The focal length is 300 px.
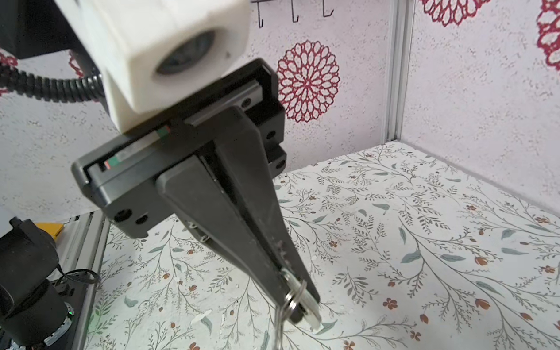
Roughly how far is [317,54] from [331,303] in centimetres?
52.6

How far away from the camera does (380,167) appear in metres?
0.670

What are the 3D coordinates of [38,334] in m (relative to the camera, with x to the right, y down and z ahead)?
(-0.292, 0.181, 0.339)

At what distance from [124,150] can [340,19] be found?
0.675 m

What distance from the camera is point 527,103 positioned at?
0.525m

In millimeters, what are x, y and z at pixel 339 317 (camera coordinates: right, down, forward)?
(73, 165, 357)

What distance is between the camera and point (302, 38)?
0.678 meters

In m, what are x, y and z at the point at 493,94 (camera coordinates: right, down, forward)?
(0.397, -0.137, 0.574)

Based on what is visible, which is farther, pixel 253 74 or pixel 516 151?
pixel 516 151

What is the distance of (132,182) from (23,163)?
64.4cm

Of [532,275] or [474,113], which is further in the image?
[474,113]

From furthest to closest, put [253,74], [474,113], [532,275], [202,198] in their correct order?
[474,113]
[532,275]
[253,74]
[202,198]

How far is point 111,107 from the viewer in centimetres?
10.6

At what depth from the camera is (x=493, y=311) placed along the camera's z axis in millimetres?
342

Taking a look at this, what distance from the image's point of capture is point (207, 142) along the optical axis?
0.127 meters

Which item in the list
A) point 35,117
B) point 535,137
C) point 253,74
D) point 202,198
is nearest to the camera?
point 202,198

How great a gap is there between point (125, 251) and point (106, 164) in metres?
0.462

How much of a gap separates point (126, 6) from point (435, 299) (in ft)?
1.364

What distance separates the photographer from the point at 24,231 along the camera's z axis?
1.085 feet

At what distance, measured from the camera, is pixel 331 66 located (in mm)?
727

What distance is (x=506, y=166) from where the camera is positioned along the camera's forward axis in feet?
1.883

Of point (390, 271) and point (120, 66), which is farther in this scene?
point (390, 271)

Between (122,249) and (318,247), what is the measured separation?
1.147 ft
